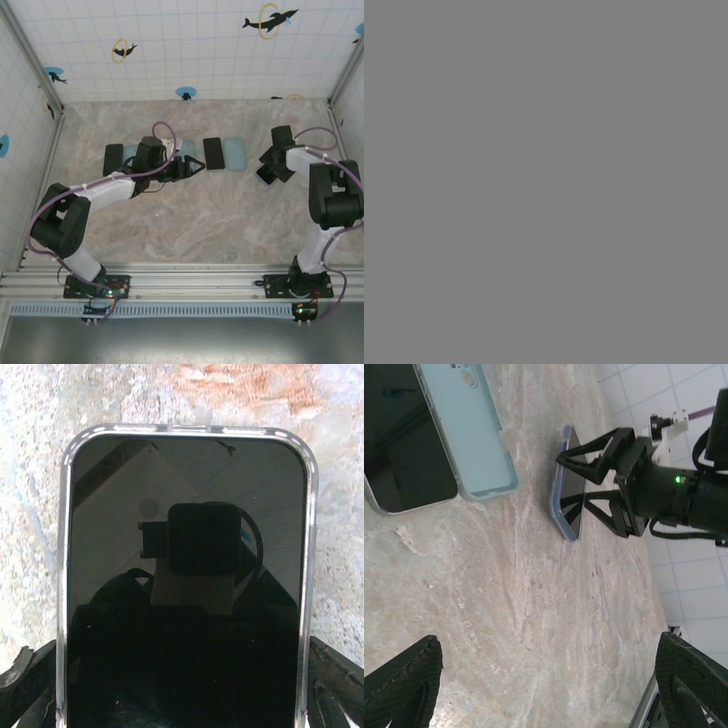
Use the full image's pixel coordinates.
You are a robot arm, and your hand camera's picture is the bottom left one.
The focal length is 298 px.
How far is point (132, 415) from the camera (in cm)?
10.8
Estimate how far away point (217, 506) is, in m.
0.089
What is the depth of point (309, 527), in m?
0.088
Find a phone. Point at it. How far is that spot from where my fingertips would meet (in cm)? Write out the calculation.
Where the fingertips would meet: pixel (183, 654), depth ≈ 9.5 cm
Phone: pixel (186, 584), depth ≈ 8.9 cm
Forward = object depth − fingertip depth = 8.9 − 9.5 = -0.6 cm
Right of the fingertips ≈ 0.1 cm
Down from the fingertips ≈ -2.3 cm
Straight-line distance = √(forward² + right² + down²) = √((-0.6)² + 0.1² + (-2.3)²) = 2.4 cm
